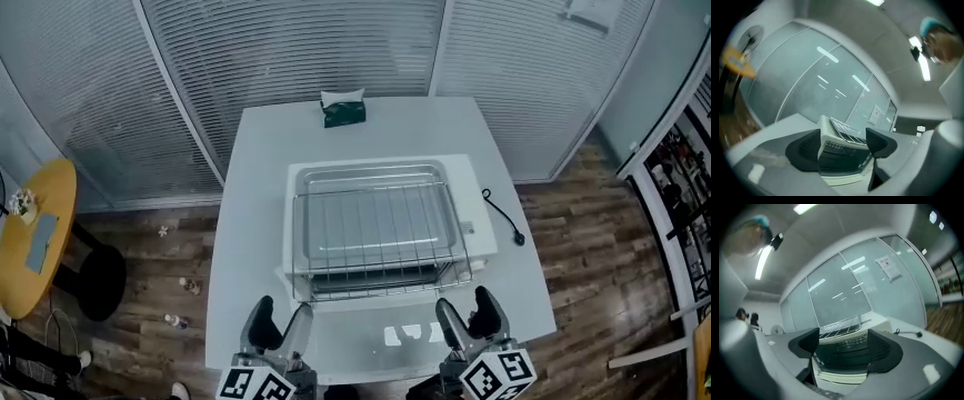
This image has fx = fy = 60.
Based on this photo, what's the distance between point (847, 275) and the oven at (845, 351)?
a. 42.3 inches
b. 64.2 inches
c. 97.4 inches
a.
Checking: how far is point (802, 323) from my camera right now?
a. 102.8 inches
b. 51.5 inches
b.
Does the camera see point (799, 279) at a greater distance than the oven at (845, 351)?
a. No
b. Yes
b.
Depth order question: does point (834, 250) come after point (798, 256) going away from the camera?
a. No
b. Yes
a.
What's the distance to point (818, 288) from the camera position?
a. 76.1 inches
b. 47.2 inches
b.
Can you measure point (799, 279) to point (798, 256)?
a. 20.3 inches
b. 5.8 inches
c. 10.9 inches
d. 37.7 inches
d.
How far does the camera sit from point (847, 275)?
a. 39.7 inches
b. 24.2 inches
a.
